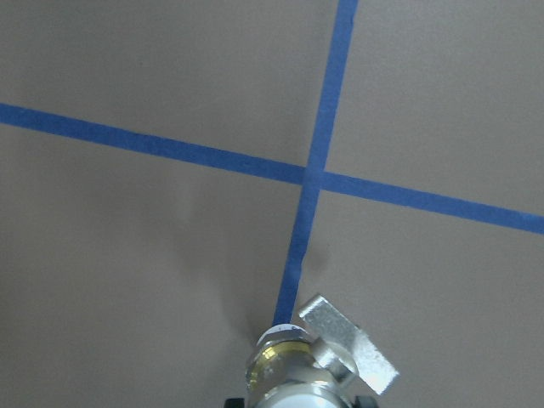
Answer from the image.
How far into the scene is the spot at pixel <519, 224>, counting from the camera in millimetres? 222mm
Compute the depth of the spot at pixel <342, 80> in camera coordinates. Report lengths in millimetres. 206mm
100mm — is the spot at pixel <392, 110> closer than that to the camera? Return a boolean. False
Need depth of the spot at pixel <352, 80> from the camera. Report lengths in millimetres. 206mm
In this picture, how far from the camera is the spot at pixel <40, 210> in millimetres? 205mm
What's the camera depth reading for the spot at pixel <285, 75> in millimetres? 203mm
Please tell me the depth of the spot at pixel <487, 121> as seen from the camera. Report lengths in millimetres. 213mm
